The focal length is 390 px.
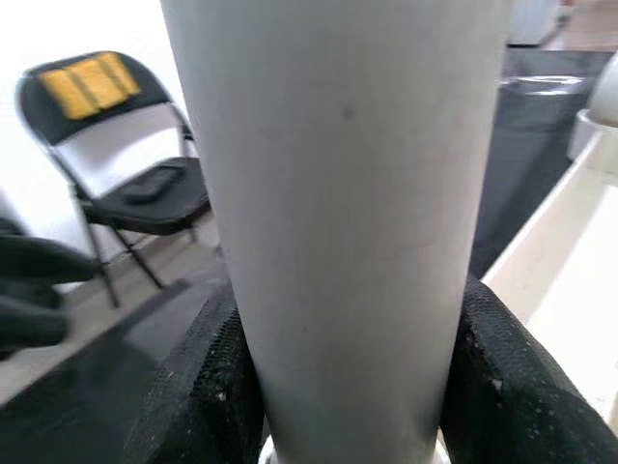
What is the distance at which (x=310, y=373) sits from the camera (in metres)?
0.059

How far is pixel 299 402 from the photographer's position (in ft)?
0.209

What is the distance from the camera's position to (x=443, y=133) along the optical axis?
5.1 centimetres

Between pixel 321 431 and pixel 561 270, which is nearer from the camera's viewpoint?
pixel 321 431

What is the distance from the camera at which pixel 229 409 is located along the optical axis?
0.059m

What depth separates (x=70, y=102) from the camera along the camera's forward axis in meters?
1.009

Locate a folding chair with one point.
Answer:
[126, 163]

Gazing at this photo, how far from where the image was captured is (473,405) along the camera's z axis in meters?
0.063

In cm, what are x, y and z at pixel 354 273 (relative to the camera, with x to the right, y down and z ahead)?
(0.6, 0.6, 5.3)

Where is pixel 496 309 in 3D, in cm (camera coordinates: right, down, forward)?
(3.3, 1.5, 6.9)

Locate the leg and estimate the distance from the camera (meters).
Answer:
(338,213), 0.052 meters

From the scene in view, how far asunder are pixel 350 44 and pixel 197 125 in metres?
0.025

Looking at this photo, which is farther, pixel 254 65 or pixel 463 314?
pixel 463 314

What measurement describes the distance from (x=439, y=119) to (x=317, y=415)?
0.160ft

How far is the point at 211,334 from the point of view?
0.067 m

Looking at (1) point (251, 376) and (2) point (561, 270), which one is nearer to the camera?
(1) point (251, 376)

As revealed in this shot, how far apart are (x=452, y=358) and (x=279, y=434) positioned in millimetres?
35

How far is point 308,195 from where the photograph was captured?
2.07 inches

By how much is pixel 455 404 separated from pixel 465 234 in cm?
3.3
